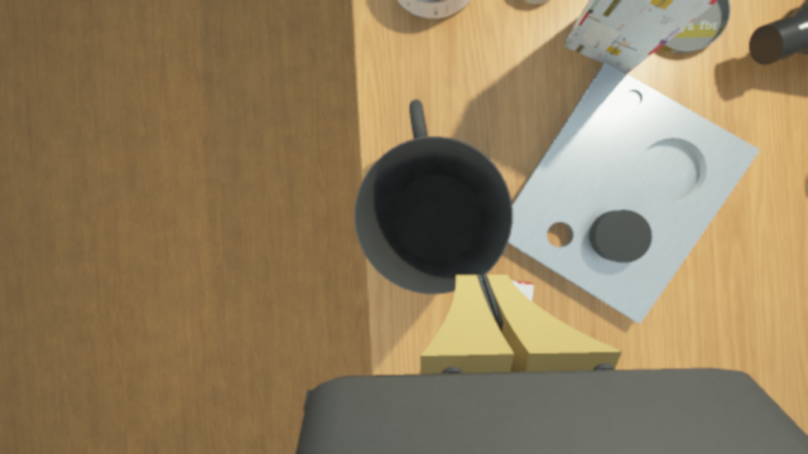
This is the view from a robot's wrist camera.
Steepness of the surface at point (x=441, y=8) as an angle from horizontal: 90°
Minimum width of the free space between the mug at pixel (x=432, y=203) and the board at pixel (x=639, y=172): 0.4 inches
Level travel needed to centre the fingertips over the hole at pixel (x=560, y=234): 3.5 inches
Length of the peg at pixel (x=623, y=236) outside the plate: 0.6 inches
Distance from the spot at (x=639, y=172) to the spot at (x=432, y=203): 7.2 inches
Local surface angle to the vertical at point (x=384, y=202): 6°
